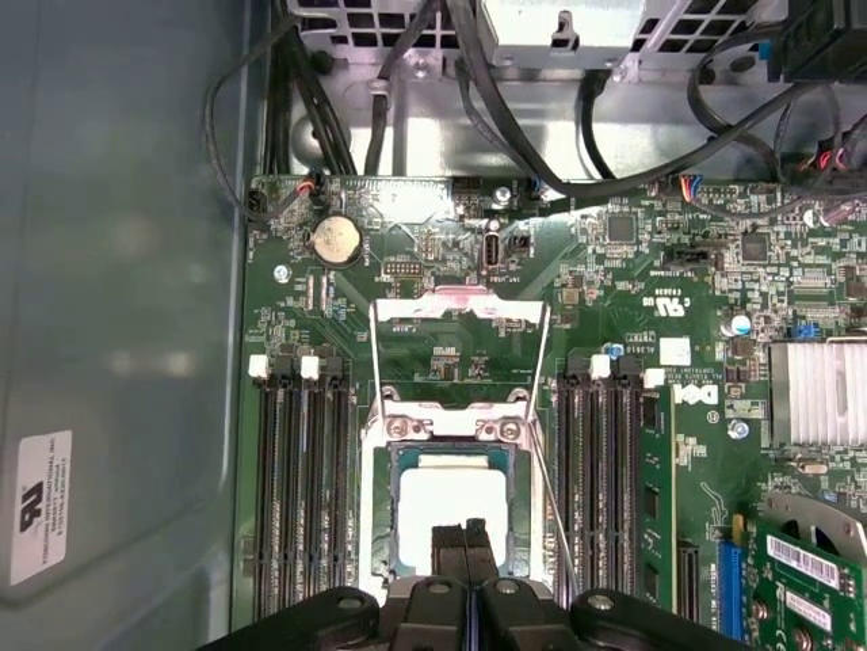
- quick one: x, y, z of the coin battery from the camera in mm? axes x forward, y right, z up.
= (227, -40, 38)
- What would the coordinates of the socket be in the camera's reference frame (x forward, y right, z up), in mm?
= (217, -14, -70)
